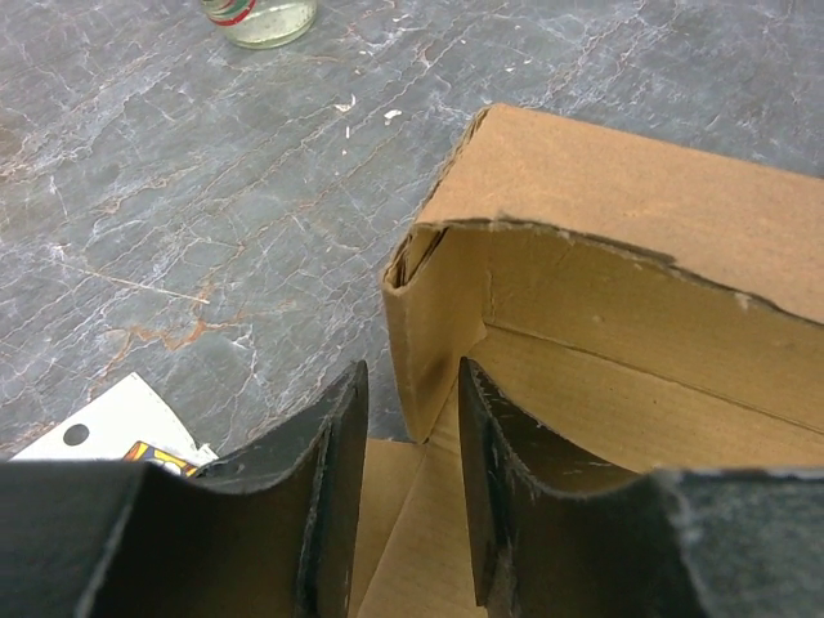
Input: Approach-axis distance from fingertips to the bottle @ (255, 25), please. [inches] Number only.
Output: 7.7
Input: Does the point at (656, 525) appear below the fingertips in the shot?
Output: yes
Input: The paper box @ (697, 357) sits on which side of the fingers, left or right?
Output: right
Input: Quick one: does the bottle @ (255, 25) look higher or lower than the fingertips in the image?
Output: higher
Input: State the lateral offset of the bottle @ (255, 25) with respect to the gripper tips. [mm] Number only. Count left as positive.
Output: +80
